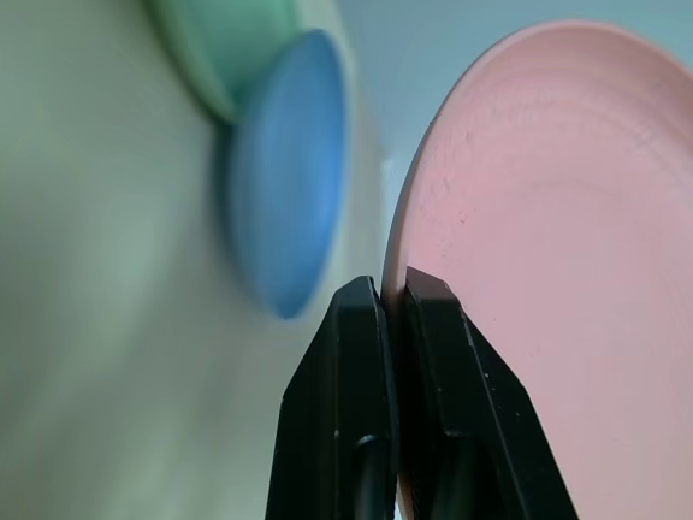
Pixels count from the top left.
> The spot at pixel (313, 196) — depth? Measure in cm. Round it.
39 cm
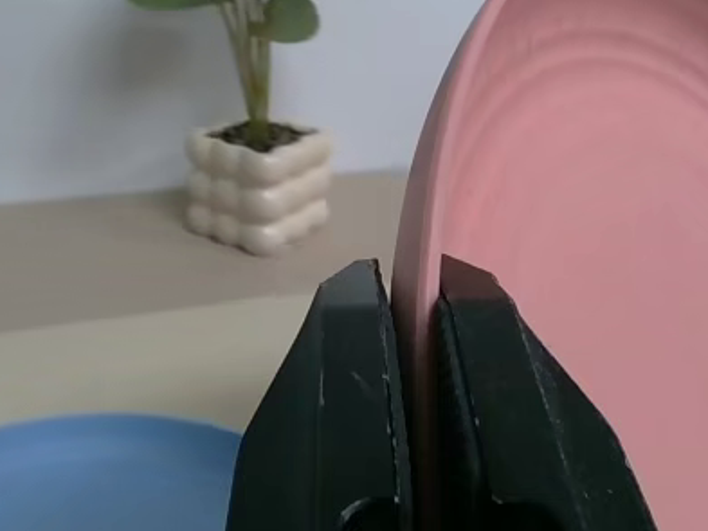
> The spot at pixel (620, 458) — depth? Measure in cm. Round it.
7 cm
